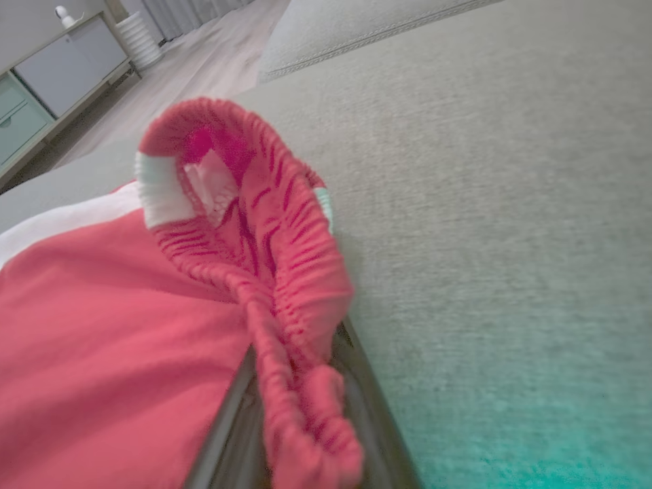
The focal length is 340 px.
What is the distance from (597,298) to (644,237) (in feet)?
0.074

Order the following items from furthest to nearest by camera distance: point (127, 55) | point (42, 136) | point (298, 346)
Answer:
point (127, 55)
point (42, 136)
point (298, 346)

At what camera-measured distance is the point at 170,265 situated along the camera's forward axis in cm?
12.3

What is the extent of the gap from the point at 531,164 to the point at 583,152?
1.5 centimetres

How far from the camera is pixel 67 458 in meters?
0.082

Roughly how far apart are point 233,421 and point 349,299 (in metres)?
0.038

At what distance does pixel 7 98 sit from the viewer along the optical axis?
163.8cm

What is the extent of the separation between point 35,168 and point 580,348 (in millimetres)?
2665

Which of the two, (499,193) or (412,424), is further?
(499,193)

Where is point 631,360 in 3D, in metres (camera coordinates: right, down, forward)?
(0.065, 0.025, 0.071)

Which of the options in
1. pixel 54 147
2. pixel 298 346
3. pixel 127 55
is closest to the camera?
pixel 298 346

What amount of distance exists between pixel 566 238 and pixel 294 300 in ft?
0.245

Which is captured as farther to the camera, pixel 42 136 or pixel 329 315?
pixel 42 136

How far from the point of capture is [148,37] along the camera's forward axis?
2741 mm

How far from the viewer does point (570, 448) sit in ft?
0.214

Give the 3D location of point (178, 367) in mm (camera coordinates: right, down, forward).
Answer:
(-41, 34, 88)

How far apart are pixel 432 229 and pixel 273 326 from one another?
0.199 ft

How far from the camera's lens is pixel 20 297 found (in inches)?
5.38

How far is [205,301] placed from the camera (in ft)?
0.346

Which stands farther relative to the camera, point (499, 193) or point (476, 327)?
point (499, 193)

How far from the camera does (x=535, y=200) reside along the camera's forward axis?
10.4cm

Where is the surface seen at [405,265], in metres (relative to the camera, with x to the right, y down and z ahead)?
(0.024, 0.007, 0.103)

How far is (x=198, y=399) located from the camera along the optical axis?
0.083m
